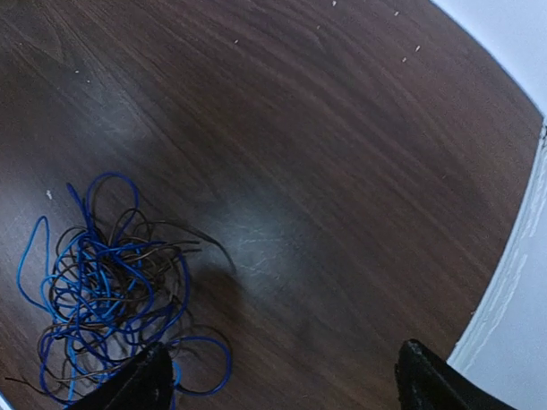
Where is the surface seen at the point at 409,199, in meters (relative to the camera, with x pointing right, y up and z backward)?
(0.122, 0.005, -0.255)

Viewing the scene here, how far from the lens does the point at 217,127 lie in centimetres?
24.4

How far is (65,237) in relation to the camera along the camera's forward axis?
0.677ft

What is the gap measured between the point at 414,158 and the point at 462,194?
67 millimetres

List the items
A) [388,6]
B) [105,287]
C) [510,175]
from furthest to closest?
[388,6] → [510,175] → [105,287]

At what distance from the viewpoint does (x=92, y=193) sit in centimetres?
21.7

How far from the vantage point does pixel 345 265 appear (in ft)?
0.767

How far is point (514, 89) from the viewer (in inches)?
12.77

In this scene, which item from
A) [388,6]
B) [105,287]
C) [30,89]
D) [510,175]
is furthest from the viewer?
[388,6]

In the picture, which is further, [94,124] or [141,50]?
[141,50]

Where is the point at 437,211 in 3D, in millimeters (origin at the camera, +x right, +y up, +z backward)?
(153, -7, -257)

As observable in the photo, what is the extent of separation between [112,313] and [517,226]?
412 millimetres

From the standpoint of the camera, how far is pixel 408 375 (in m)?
0.082

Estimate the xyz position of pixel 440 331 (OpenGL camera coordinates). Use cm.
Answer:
(15.1, -11.7, -23.3)

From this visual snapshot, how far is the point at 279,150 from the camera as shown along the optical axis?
0.247 metres

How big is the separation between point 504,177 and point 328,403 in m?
0.305

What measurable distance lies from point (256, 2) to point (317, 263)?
27.7cm

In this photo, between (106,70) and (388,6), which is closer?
(106,70)

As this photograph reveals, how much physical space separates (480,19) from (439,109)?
22.2 cm

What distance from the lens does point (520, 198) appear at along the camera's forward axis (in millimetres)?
281

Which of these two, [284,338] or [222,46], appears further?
[222,46]

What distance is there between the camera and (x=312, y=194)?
24.3cm
